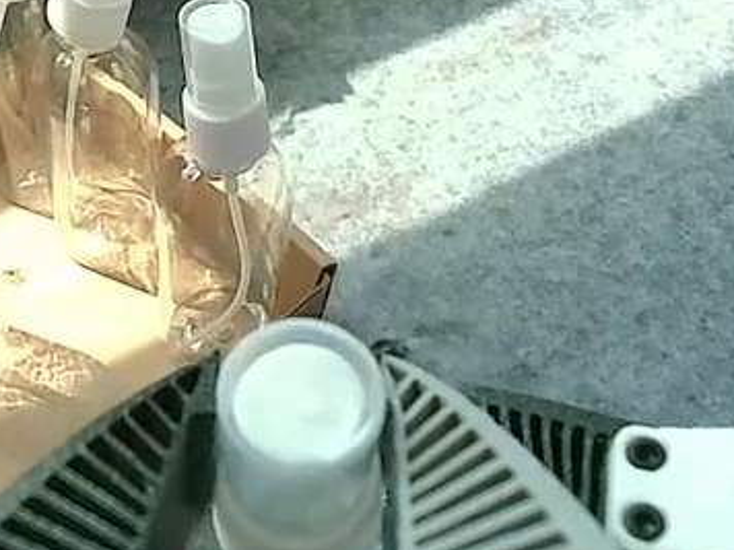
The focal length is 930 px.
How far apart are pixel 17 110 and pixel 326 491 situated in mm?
221

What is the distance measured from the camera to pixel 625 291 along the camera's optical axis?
1.226ft

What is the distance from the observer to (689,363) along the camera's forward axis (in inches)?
14.15

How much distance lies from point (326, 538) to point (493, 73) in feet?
1.129

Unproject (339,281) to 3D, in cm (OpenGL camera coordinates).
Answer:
(-1.1, -0.2, -35.5)

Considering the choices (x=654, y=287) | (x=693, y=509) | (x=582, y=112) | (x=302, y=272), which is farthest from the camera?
(x=582, y=112)

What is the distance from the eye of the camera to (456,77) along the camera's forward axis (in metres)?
0.434

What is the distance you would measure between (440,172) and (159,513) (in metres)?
0.307

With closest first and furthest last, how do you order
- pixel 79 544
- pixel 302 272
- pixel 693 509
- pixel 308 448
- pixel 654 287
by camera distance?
1. pixel 79 544
2. pixel 308 448
3. pixel 693 509
4. pixel 302 272
5. pixel 654 287

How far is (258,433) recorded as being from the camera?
11.8 centimetres

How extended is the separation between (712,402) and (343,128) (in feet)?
0.589

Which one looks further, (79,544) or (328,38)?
(328,38)

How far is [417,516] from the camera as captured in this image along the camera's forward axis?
0.335 ft

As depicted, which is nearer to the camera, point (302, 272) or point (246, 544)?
point (246, 544)

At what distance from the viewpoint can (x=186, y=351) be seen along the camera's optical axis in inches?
12.66

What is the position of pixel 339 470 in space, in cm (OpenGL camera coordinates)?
(-0.4, -2.5, -11.9)

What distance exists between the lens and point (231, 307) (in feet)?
0.987

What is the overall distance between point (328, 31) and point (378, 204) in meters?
0.108

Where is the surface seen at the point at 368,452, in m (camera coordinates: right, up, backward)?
(0.000, -0.023, -0.120)

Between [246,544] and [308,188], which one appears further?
[308,188]

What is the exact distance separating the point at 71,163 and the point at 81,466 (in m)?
0.210

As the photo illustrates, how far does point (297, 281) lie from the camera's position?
0.303 metres

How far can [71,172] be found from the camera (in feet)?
0.990
